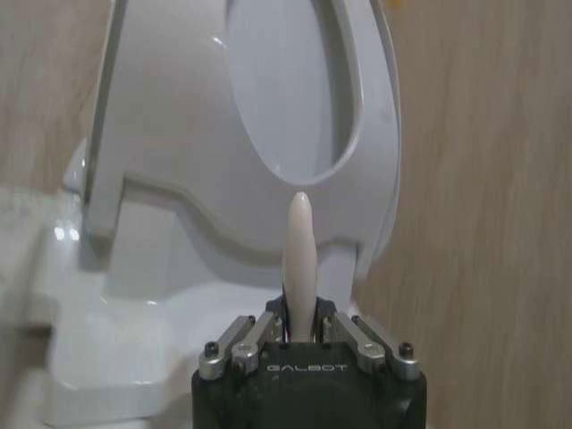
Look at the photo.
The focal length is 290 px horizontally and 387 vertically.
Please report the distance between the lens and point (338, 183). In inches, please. 14.3 inches.
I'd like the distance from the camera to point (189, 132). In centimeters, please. 26.0 centimeters.
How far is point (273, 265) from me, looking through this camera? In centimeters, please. 36.2 centimeters.
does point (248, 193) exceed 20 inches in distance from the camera No.
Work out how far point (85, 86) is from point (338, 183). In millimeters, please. 441 millimeters.
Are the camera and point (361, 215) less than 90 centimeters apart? Yes.
